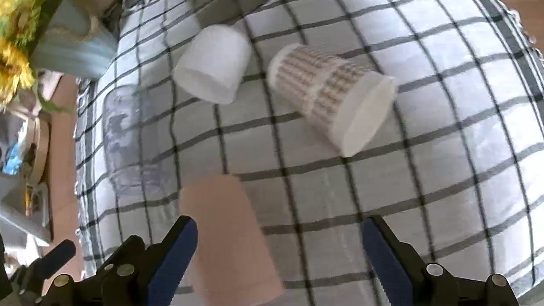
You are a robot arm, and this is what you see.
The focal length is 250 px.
deeper of the houndstooth paper cup at pixel (332,91) and the white cup at pixel (213,65) = the white cup
width of the houndstooth paper cup at pixel (332,91) = 2.3 inches
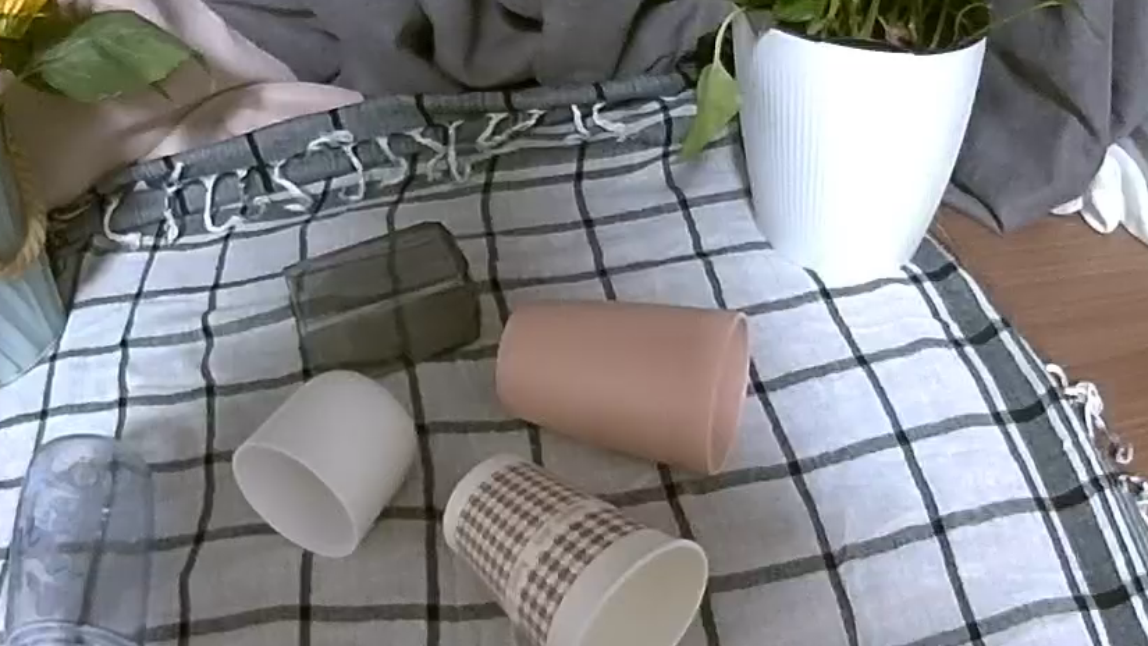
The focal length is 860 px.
deeper of the checked paper cup at pixel (575,577) and the white cup at pixel (327,461) = the white cup
width of the pink cup at pixel (626,368) = 2.6 inches
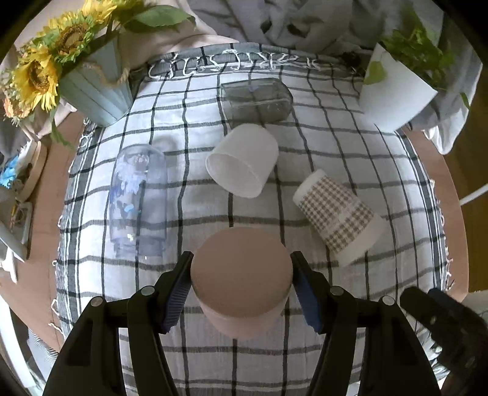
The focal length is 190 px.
deeper of the checked cloth at pixel (320,128) and the pink cup at pixel (241,280) = the checked cloth
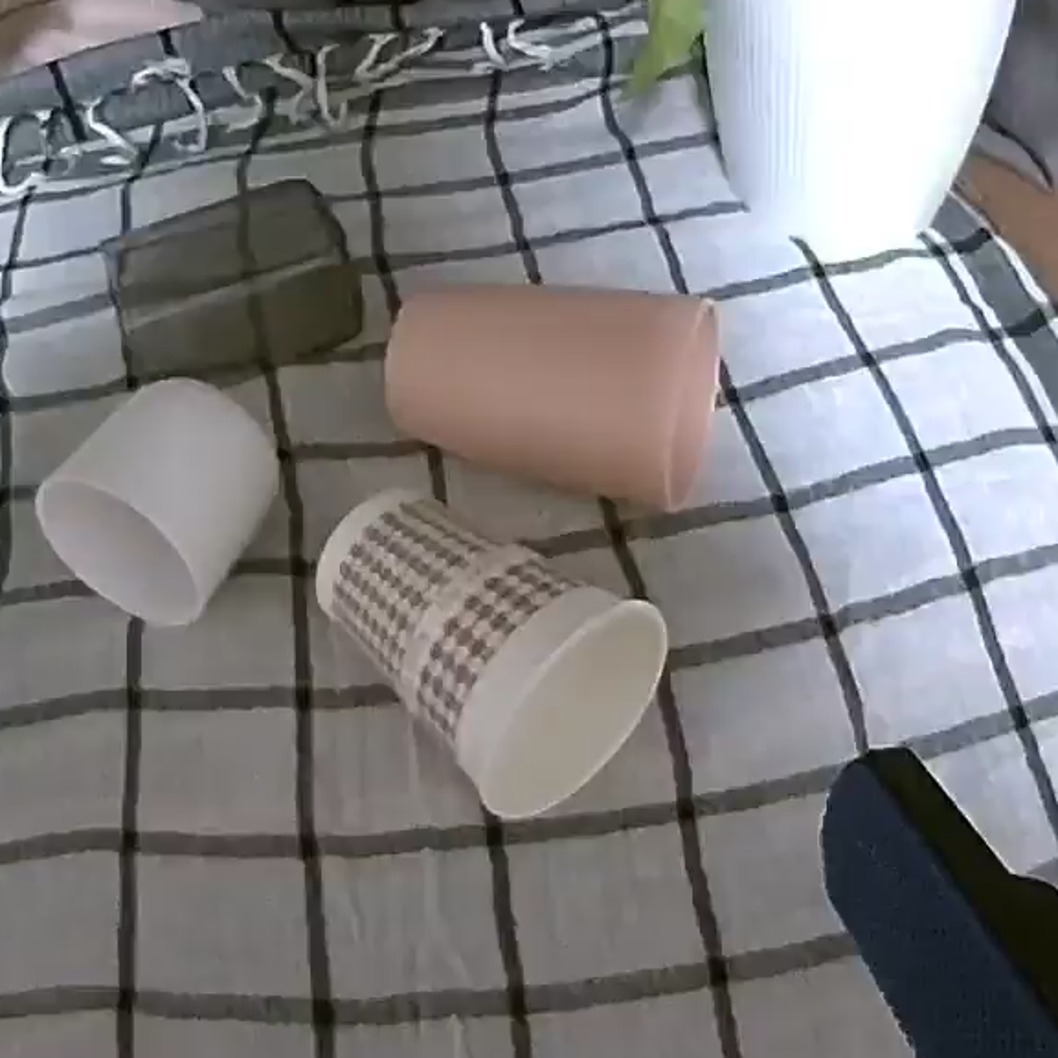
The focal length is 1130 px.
deeper of the white cup at pixel (158,496) and the paper cup at pixel (495,649) = the white cup
